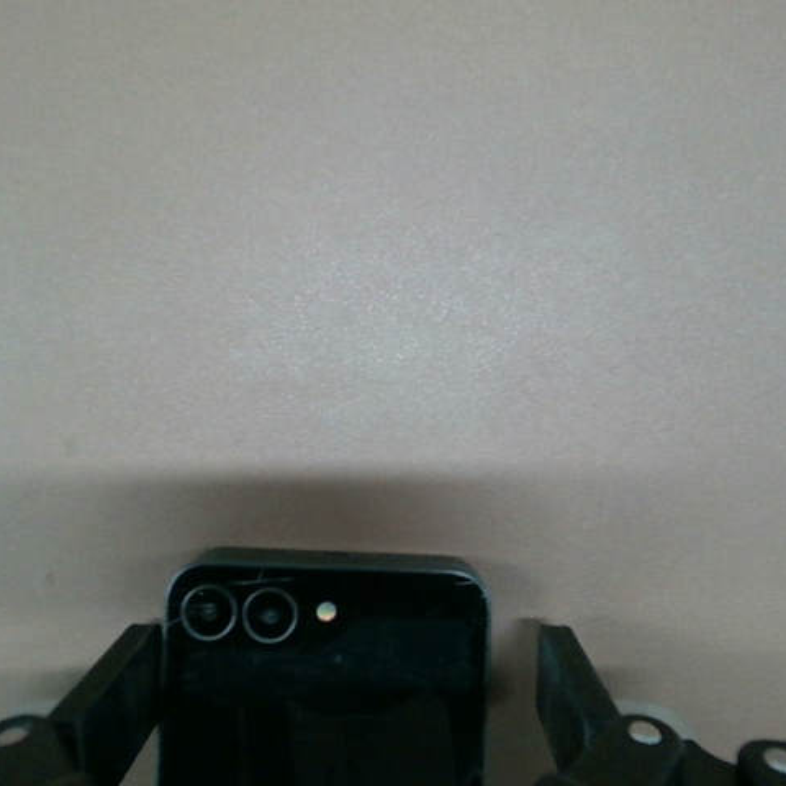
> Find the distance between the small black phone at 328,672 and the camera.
The depth is 135 mm.
